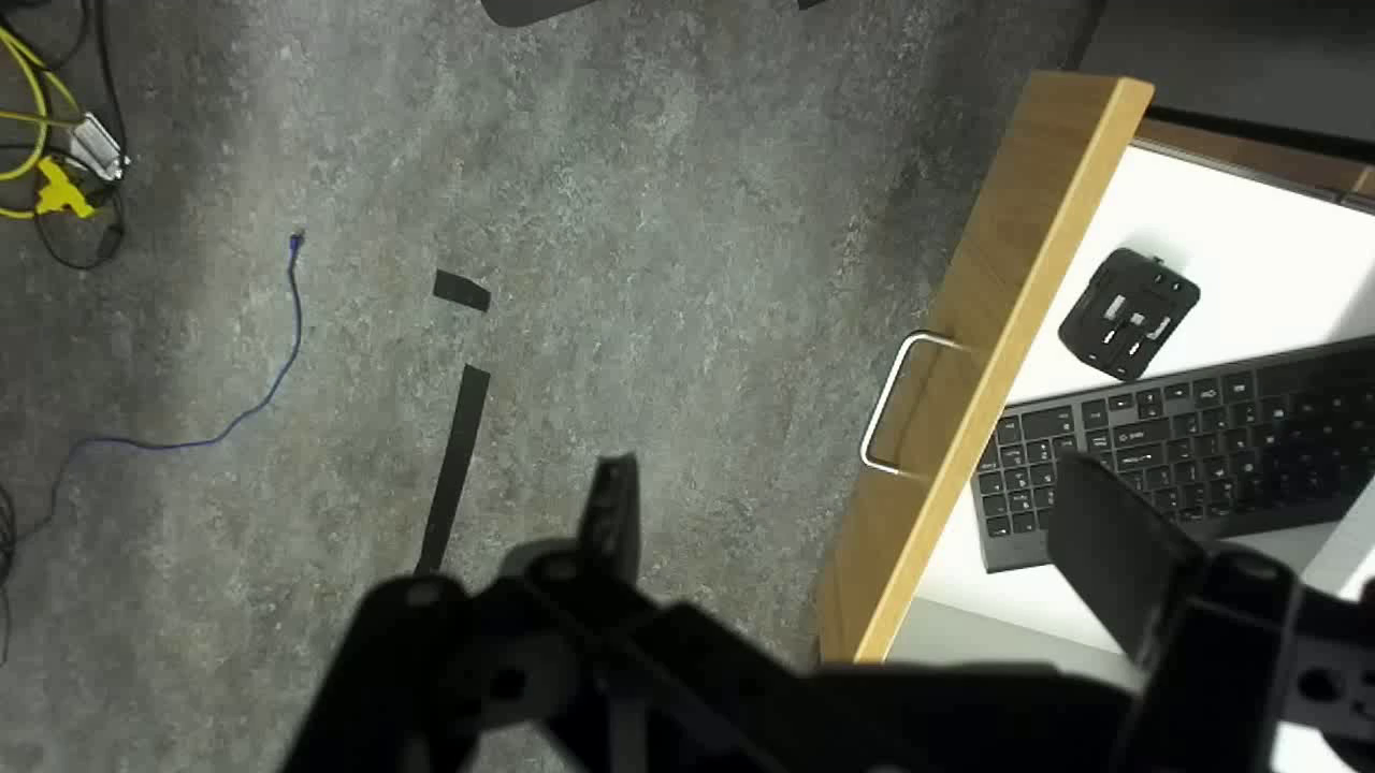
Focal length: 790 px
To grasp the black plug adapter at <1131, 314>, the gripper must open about 5.9 cm.
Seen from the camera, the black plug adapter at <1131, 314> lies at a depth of 51.0 cm.
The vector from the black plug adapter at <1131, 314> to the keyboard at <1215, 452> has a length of 13.6 cm.
